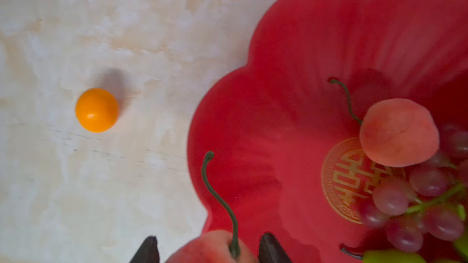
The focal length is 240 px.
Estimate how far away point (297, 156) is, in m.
0.18
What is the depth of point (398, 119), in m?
0.15
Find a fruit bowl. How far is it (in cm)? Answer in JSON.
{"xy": [433, 37], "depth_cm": 15.4}
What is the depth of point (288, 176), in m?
0.18
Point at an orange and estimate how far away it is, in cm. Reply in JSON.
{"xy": [98, 104], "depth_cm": 18.0}
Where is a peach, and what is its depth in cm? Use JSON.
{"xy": [397, 132], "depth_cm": 14.7}
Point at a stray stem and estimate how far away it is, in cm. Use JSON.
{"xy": [234, 248], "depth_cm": 8.4}
